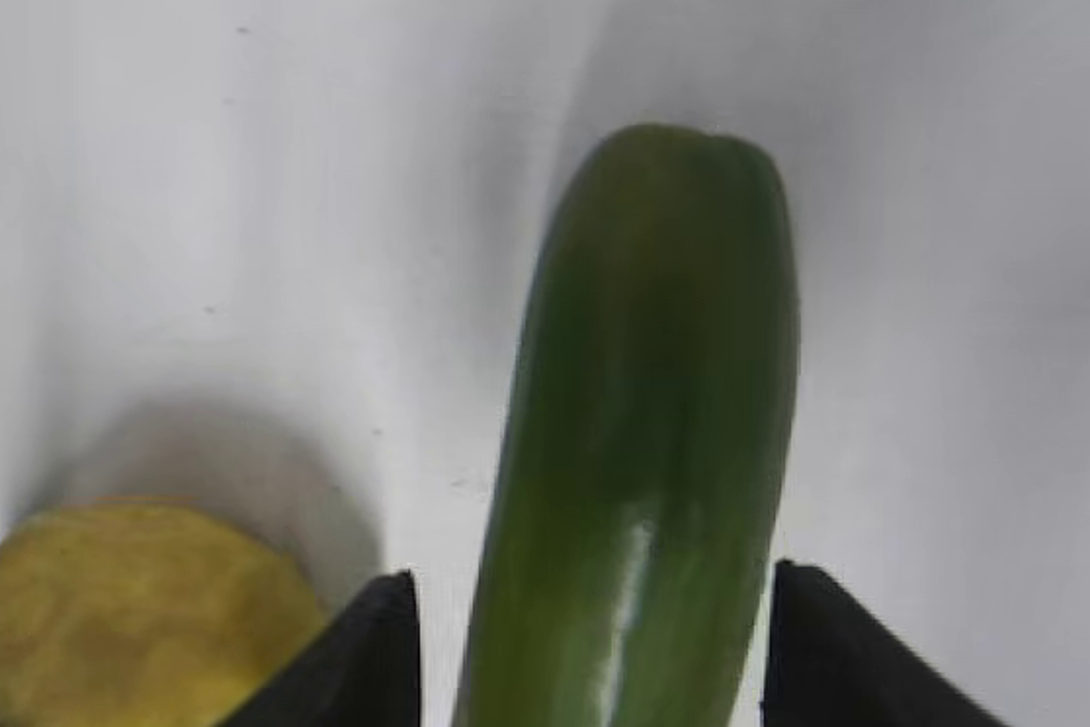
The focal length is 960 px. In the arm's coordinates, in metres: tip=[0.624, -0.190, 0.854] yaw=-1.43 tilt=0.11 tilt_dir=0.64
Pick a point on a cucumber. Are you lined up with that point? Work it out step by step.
Cucumber: at (645, 391)
Spot straight below the gripper: (595, 559)
Error right in the picture ≈ 0.007 m
Error up in the picture ≈ 0.024 m
Picture right, in the arm's axes = (cos(yaw), sin(yaw)) = (cos(-1.43), sin(-1.43)) = (0.140, -0.990)
Picture up, in the arm's axes = (-sin(yaw), cos(yaw)) = (0.990, 0.140)
Move = error right × picture right + error up × picture up = 0.007 × (0.140, -0.990) + 0.024 × (0.990, 0.140) = (0.025, -0.004) m
Goal = tip + move = (0.624, -0.190) + (0.025, -0.004) = (0.649, -0.194) m
Distance to move = √(0.025² + (-0.004)²) = 0.025 m
Lined up (within 0.02 m)? 0.025 ≥ 0.02, so no
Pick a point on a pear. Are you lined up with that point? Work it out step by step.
Pear: at (108, 647)
Spot straight below the gripper: (595, 559)
Error right in the picture ≈ -0.068 m
Error up in the picture ≈ -0.011 m
Picture right, in the arm's axes = (cos(yaw), sin(yaw)) = (cos(-1.43), sin(-1.43)) = (0.140, -0.990)
Picture up, in the arm's axes = (-sin(yaw), cos(yaw)) = (0.990, 0.140)
Move = error right × picture right + error up × picture up = -0.068 × (0.140, -0.990) + (-0.011) × (0.990, 0.140) = (-0.020, 0.066) m
Goal = tip + move = (0.624, -0.190) + (-0.020, 0.066) = (0.604, -0.124) m
Distance to move = √((-0.020)² + 0.066²) = 0.069 m
Lined up (within 0.02 m)? 0.069 ≥ 0.02, so no
